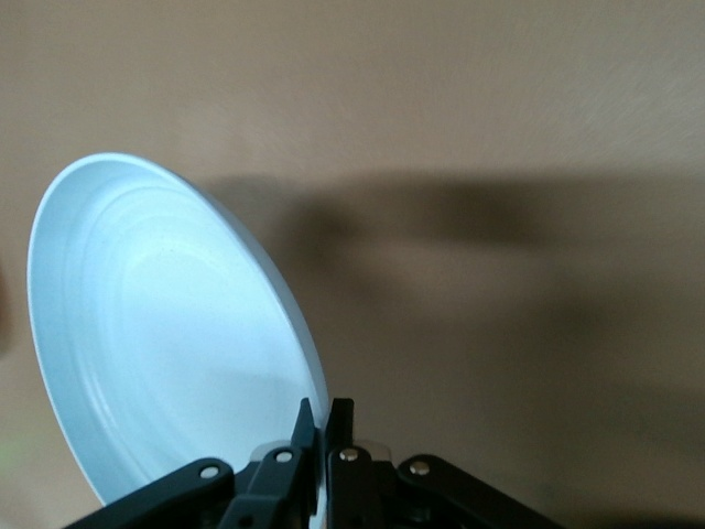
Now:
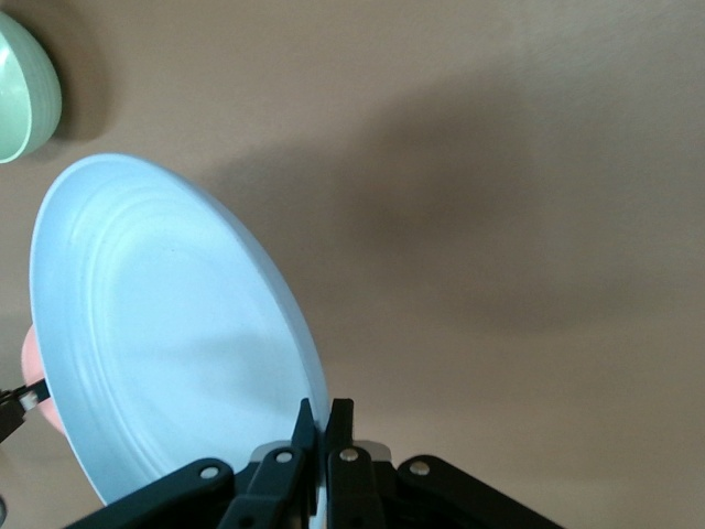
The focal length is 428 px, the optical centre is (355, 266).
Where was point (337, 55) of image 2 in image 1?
[68, 36]
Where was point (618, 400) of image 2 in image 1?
hidden
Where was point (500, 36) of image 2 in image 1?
[169, 55]
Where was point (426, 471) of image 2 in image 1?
on the gripper
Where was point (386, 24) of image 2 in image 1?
[97, 17]
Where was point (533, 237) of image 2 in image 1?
hidden
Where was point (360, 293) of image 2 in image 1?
hidden
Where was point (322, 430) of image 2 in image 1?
on the gripper
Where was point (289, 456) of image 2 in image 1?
on the gripper
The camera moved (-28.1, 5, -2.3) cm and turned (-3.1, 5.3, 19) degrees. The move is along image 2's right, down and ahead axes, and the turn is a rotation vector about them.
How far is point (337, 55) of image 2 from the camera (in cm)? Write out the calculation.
In image 1: (68, 36)
Lens distortion: small
With the camera's turn undone = (68, 36) rotated by (3.1, -5.3, -19) degrees = (-74, 112)
Shift in x = -74 − 337 = -411 px
Pixels from centre = -74 − 355 = -429 px
Depth = (focal length × move right − pixels from centre × move ahead) / shift = (428 × (-28.1) − (-429) × (-2.3)) / (-411) = (-12026.8 − 986.7) / (-411) = -13013.5 / (-411) = 31.7 cm
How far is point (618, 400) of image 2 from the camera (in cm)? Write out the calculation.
In image 1: hidden, so can't triangulate
Depth by eye ≈ 35.2 cm
